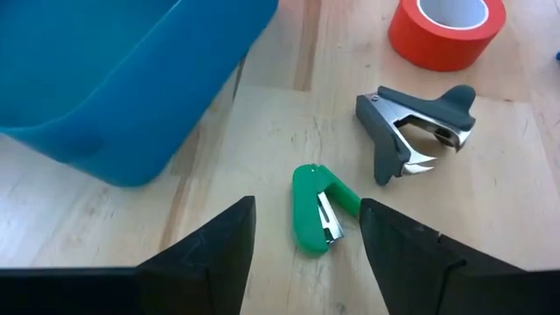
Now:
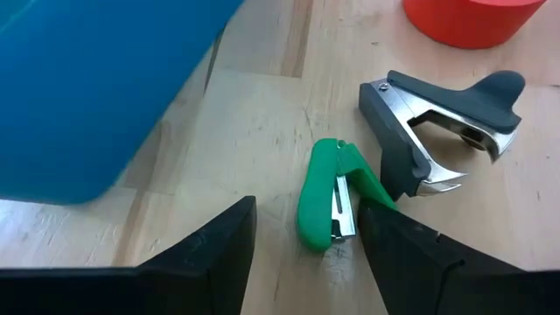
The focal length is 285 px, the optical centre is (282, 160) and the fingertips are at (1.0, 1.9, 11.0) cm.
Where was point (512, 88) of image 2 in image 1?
[467, 97]
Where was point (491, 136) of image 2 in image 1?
[455, 132]
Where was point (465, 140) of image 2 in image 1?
[437, 138]
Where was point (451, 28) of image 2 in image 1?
[426, 55]
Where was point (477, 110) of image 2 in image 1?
[444, 114]
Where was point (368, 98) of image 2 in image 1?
[363, 106]
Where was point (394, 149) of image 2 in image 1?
[383, 142]
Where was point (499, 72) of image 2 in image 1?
[457, 86]
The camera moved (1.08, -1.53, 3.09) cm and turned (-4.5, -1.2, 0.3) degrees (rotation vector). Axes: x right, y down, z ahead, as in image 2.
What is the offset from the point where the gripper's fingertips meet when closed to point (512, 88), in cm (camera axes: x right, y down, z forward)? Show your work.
In image 1: (467, 97)
Lens distortion: small
Without the rotation = (467, 97) rotated by (4.5, 1.2, -0.3) degrees = (479, 71)
Parallax in x = 479 - 512 = -33 px
Pixels from centre = 479 - 282 = 197 px
Depth = (focal length * move right - pixels from centre * move ahead) / parallax = (285 * 1.08 - 197 * 3.09) / (-33) = (307.8 - 608.73) / (-33) = -300.93 / (-33) = 9.1 cm
Right of the camera = (x - centre x) * depth / focal length = (512 - 282) * 9.1 / 285 = 7.3 cm
Down from the camera = (y - centre y) * depth / focal length = (88 - 160) * 9.1 / 285 = -2.3 cm
Offset = (right, down, depth) - fingertips = (7.3, -2.3, 9.1) - (1.0, 1.9, 11.0) = (6.3, -4.2, -1.9) cm
Would the fingertips close on that exact spot? no
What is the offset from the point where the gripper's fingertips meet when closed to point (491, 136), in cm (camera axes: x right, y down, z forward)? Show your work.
In image 1: (455, 132)
Lens distortion: small
Without the rotation = (455, 132) rotated by (4.5, 1.2, -0.3) degrees = (465, 108)
Parallax in y = 108 - 136 = -28 px
Pixels from centre = 108 - 160 = -52 px
Depth = (focal length * move down - pixels from centre * move ahead) / parallax = (285 * (-1.53) - (-52) * 3.09) / (-28) = (-436.05 - (-160.68)) / (-28) = -275.37 / (-28) = 9.8 cm
Right of the camera = (x - centre x) * depth / focal length = (491 - 282) * 9.8 / 285 = 7.2 cm
Down from the camera = (y - centre y) * depth / focal length = (136 - 160) * 9.8 / 285 = -0.8 cm
Offset = (right, down, depth) - fingertips = (7.2, -0.8, 9.8) - (1.0, 1.9, 11.0) = (6.2, -2.7, -1.2) cm
Would the fingertips close on that exact spot? no
